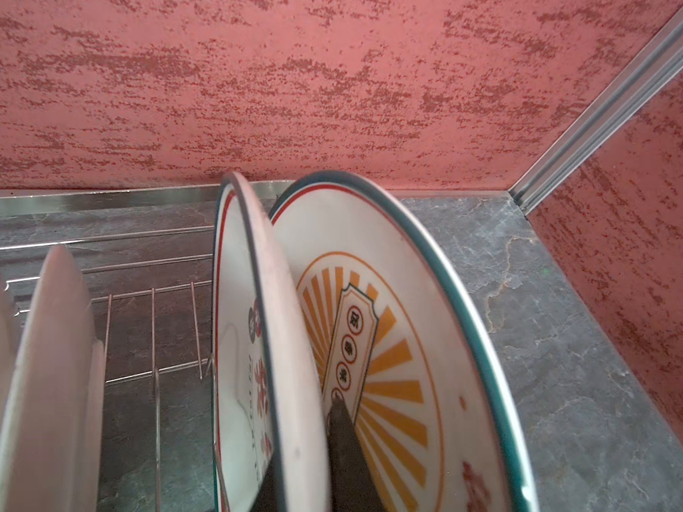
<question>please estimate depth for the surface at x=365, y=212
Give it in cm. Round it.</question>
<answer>The camera is 11 cm from the surface at x=365, y=212.</answer>
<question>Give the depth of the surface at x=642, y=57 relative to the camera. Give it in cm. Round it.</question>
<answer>The depth is 38 cm.</answer>
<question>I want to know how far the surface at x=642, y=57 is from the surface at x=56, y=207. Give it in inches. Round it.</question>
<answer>Just about 25 in.</answer>
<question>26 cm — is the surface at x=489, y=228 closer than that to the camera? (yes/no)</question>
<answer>no</answer>
